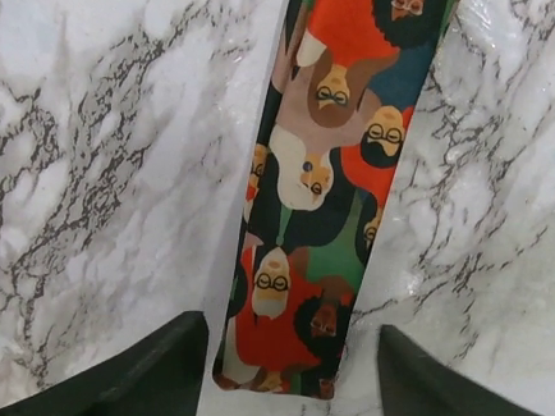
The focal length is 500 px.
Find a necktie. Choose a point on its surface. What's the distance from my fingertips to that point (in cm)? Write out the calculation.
Where the fingertips would meet: pixel (282, 338), depth ≈ 14.9 cm
Necktie: pixel (365, 22), depth ≈ 11.9 cm
Ahead = object depth - fingertip depth = 11.9 - 14.9 = -3.0 cm
Right of the fingertips ≈ 2.1 cm
Down from the fingertips ≈ -7.9 cm
Total distance = √(ahead² + right² + down²) = √((-3.0)² + 2.1² + (-7.9)²) = 8.7 cm
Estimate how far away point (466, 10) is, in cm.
13.3
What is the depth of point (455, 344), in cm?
17.0
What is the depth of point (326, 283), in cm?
13.2
